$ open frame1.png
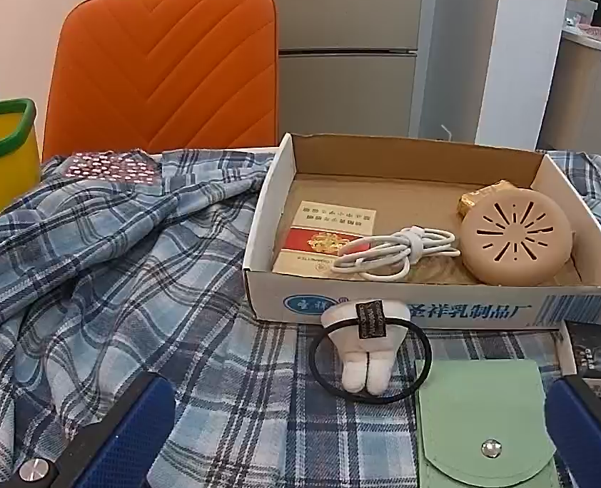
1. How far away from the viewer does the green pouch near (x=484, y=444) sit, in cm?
I'd say 18 centimeters.
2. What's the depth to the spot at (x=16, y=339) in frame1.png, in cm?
The spot at (x=16, y=339) in frame1.png sits about 22 centimeters away.
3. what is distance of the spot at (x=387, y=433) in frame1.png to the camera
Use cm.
About 20 centimeters.
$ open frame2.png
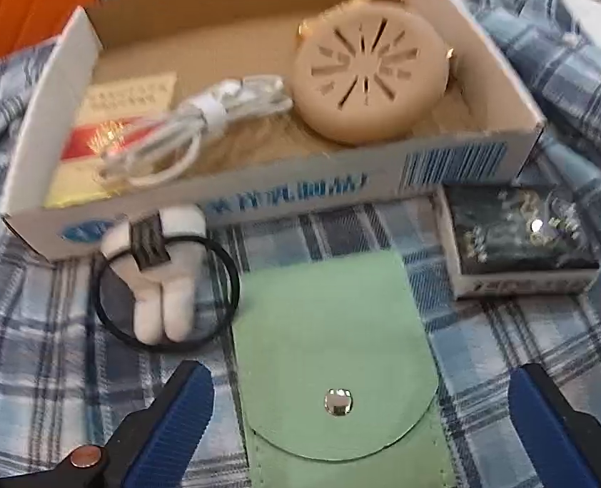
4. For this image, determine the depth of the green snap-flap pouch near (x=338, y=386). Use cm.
Roughly 15 centimeters from the viewpoint.
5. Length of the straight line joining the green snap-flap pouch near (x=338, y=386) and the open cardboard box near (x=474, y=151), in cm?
Looks like 11 centimeters.
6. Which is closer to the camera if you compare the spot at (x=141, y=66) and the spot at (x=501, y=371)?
The spot at (x=501, y=371), it seems.
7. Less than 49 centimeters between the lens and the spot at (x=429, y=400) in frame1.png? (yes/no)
Yes.
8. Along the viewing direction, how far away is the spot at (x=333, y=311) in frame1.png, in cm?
It's about 23 centimeters away.
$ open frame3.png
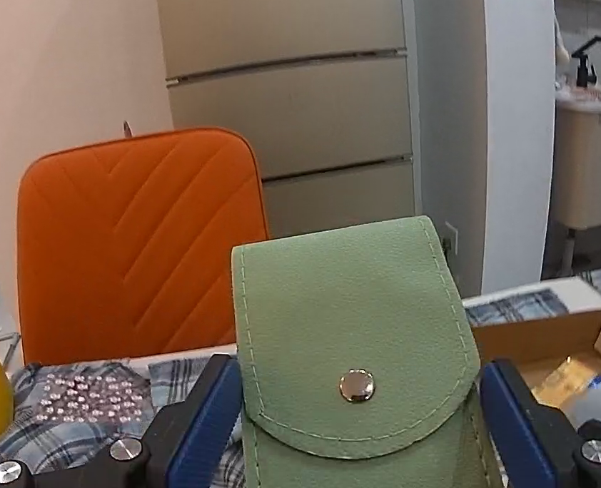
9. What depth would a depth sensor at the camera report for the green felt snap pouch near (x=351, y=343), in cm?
Around 13 centimeters.
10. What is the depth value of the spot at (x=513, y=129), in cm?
The depth is 105 centimeters.
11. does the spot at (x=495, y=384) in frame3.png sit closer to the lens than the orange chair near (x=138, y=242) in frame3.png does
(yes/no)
Yes.
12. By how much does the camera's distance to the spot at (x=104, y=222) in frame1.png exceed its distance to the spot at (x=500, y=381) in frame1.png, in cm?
That's about 11 centimeters.
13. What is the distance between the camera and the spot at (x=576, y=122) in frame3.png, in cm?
The camera is 111 centimeters from the spot at (x=576, y=122) in frame3.png.
